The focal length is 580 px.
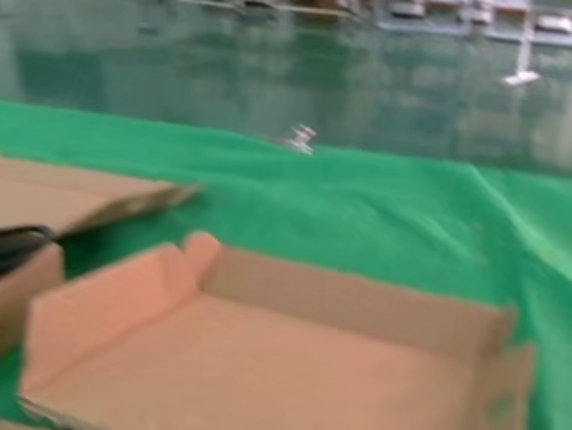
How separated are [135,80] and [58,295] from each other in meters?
3.18

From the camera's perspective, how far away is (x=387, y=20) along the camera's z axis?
467.9 cm

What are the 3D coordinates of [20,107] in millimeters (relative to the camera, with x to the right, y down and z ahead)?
(-375, -152, 869)

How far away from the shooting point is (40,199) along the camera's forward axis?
23.09 inches

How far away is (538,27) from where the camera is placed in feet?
13.39

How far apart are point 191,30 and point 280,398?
439.5 cm

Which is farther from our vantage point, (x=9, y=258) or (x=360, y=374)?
(x=9, y=258)

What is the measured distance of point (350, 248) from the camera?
52.4 centimetres

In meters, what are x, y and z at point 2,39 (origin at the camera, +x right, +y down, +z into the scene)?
(-1.890, -1.175, 4.122)

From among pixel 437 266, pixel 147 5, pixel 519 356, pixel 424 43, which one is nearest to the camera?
pixel 519 356

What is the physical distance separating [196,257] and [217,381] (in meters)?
0.14

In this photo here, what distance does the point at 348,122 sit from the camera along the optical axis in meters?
2.80

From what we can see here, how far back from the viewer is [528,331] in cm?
41.5

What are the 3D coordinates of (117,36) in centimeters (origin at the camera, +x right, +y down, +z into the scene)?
(-117.3, -125.6, 425.9)

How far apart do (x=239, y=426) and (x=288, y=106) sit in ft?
9.05

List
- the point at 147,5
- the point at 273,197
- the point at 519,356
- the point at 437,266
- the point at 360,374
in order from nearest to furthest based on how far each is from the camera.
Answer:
the point at 519,356
the point at 360,374
the point at 437,266
the point at 273,197
the point at 147,5

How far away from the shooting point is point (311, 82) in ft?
10.94

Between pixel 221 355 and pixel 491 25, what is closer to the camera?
pixel 221 355

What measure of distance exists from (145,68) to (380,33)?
1.87 metres

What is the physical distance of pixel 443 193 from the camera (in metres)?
0.62

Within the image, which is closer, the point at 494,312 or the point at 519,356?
the point at 519,356

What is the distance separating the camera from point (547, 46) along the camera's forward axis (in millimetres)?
4038

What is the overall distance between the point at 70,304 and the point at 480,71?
358.0 cm
